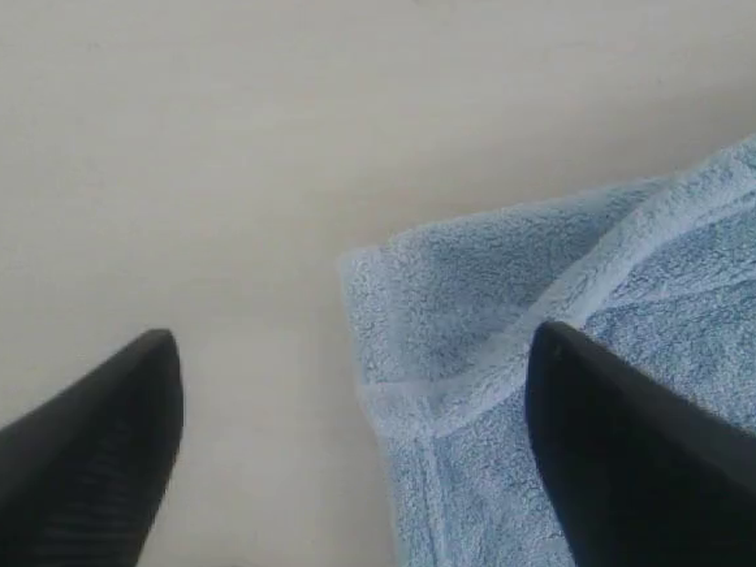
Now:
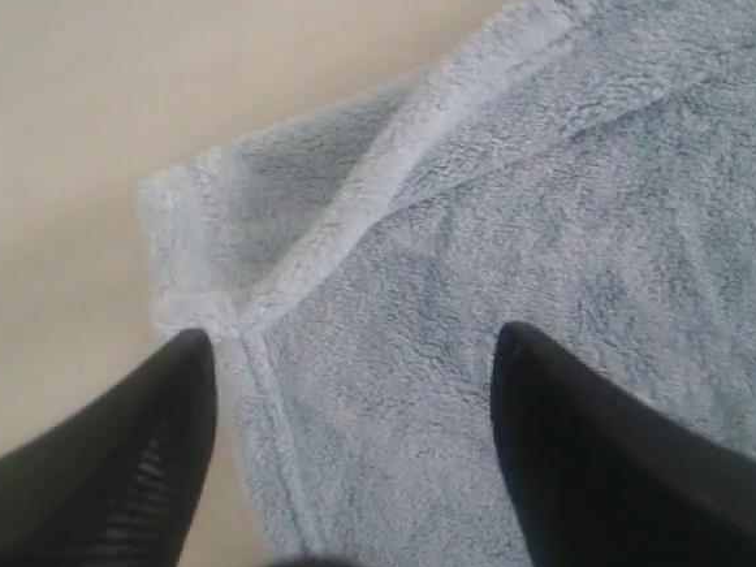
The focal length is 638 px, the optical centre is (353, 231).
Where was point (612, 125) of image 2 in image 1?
out of view
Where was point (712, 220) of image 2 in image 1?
out of view
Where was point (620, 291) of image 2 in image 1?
out of view
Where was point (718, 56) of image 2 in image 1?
out of view
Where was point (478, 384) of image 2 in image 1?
hidden
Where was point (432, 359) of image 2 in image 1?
hidden
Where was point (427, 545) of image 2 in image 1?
out of view
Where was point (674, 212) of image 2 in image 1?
out of view
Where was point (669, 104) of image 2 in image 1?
out of view
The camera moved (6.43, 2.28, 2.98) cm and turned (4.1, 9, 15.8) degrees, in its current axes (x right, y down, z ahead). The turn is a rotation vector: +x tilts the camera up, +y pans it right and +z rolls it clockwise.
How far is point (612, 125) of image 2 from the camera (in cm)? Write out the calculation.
In image 1: out of view, so can't triangulate
Depth by eye ≈ 21.9 cm
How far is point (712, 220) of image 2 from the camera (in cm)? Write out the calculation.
In image 1: out of view, so can't triangulate
Depth by eye ≈ 20.9 cm
